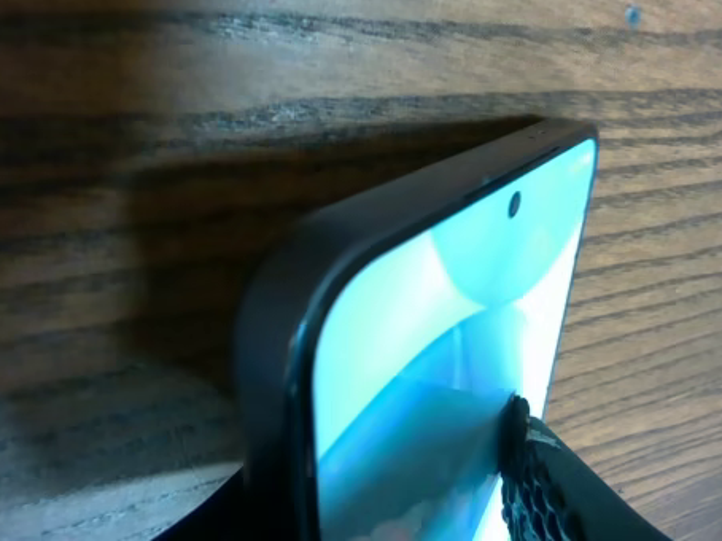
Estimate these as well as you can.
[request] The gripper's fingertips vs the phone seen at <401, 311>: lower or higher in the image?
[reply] lower
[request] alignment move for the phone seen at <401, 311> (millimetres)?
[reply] left: 1, up: 40
